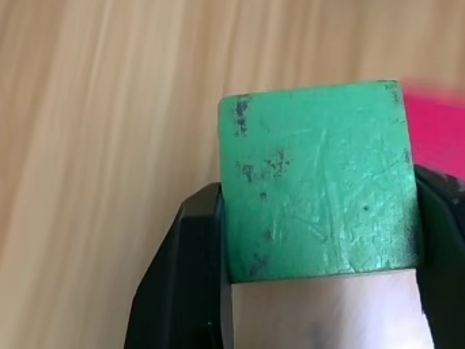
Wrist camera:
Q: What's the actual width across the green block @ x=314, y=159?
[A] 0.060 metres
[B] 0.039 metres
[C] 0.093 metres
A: [B] 0.039 metres
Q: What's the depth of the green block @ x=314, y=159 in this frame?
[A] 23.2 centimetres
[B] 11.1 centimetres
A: [B] 11.1 centimetres
